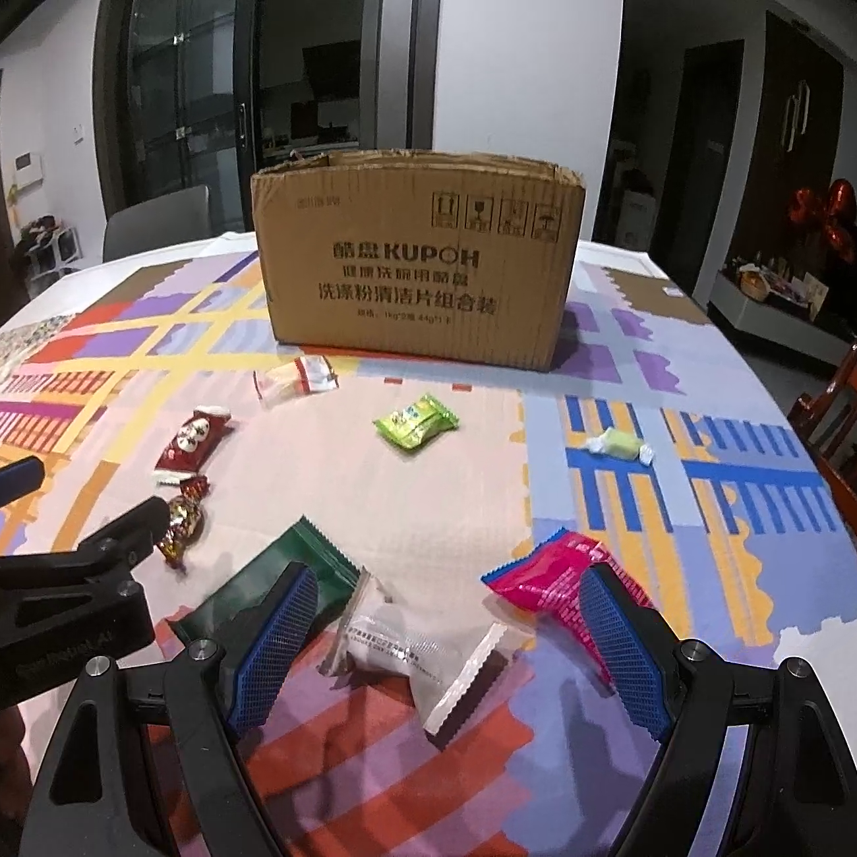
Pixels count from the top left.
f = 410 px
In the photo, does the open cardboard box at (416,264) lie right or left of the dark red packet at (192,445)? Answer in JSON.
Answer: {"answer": "right"}
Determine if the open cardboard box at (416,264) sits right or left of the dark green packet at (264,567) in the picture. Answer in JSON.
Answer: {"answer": "right"}
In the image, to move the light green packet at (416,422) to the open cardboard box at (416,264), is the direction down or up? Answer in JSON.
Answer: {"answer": "up"}
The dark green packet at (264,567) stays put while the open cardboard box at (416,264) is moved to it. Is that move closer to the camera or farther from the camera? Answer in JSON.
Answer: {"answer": "closer"}
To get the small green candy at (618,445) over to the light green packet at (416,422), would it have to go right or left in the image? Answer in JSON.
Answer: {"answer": "left"}
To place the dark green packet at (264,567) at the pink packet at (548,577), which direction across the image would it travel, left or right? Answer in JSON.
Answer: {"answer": "right"}
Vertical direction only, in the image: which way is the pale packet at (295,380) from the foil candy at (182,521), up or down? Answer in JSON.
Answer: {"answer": "up"}
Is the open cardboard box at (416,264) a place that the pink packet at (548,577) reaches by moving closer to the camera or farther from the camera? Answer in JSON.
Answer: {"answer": "farther"}
